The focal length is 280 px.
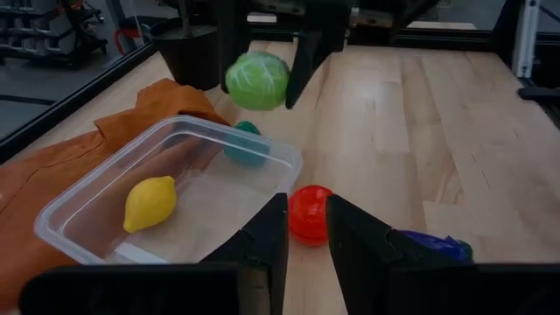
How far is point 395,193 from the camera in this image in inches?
12.31

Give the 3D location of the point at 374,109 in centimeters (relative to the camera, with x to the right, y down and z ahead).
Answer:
(14.2, -7.8, 43.6)

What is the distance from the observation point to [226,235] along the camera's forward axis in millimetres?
279

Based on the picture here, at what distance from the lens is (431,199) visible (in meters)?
0.304

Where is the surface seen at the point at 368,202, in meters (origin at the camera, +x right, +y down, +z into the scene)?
(0.093, 0.045, 0.305)

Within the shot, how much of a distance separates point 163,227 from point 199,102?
164mm

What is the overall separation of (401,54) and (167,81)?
0.466 meters

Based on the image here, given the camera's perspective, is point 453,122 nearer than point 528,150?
No

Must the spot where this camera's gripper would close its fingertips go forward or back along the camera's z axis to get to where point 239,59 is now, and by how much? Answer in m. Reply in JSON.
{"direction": "forward", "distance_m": 0.099}

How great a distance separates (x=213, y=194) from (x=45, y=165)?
0.660 feet

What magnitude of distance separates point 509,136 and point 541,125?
0.060 meters

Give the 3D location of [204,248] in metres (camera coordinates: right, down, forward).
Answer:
(-0.074, 0.084, 0.269)

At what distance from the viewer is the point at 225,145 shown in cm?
29.8

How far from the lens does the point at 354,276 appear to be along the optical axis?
0.254 ft

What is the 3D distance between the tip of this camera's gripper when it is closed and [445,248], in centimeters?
18.5

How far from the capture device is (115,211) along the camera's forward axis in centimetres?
27.1

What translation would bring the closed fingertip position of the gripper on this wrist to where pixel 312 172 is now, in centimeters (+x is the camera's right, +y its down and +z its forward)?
(2.7, -0.4, 23.0)

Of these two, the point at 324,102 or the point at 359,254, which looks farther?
the point at 324,102

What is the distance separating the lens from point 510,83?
1.596 ft

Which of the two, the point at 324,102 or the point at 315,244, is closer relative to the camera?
the point at 315,244

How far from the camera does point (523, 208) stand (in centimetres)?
29.1

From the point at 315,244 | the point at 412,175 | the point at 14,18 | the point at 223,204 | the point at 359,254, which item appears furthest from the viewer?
the point at 14,18

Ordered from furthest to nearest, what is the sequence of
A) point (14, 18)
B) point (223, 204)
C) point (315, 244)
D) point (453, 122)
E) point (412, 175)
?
point (14, 18), point (453, 122), point (412, 175), point (223, 204), point (315, 244)

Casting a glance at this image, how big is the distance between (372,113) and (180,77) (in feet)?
1.046

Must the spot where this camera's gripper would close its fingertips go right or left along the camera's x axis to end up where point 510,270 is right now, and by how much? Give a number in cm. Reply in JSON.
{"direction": "right", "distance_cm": 1.8}

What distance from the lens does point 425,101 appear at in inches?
17.66

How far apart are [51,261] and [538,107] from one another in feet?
2.111
